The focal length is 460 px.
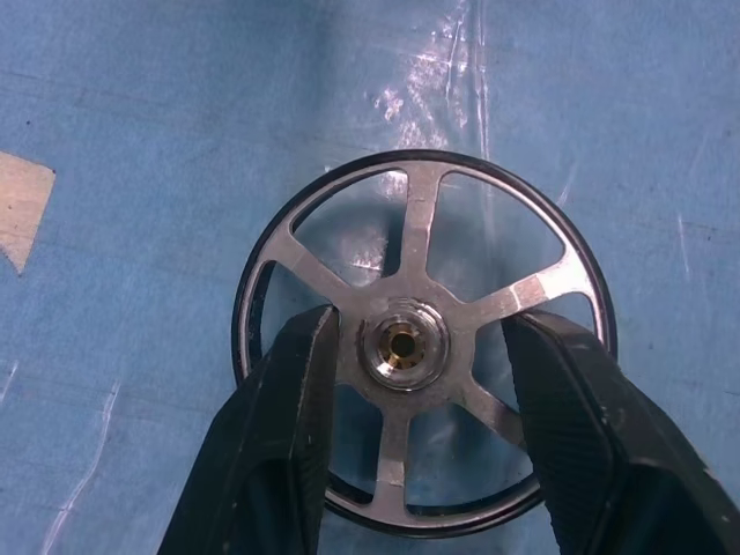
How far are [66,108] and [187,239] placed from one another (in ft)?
0.180

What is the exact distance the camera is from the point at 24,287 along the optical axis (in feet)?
0.413

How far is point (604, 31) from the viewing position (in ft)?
0.446

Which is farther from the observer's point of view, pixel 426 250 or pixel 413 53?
pixel 413 53

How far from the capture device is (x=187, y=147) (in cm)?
13.0

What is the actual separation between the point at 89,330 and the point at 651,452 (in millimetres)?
132

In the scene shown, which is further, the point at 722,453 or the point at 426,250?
the point at 722,453

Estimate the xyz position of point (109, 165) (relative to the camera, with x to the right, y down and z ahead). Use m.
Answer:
(-0.075, -0.034, 0.130)

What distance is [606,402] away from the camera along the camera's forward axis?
0.214ft

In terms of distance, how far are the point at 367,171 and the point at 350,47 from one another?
0.181 feet

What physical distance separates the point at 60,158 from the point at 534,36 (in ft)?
0.475

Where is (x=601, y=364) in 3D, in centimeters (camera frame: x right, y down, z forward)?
(3.7, 1.3, 7.2)

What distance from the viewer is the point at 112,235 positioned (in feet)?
0.418

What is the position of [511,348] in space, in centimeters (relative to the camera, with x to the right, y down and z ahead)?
(3.1, 1.4, 9.9)

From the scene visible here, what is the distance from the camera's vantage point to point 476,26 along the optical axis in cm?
13.6

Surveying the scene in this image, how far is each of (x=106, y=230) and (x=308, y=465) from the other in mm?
99

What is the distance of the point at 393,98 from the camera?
0.133 metres

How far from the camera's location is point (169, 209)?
128mm

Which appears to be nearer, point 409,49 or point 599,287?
point 599,287

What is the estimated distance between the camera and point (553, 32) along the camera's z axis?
0.136 m

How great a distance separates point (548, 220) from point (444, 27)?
0.253 ft
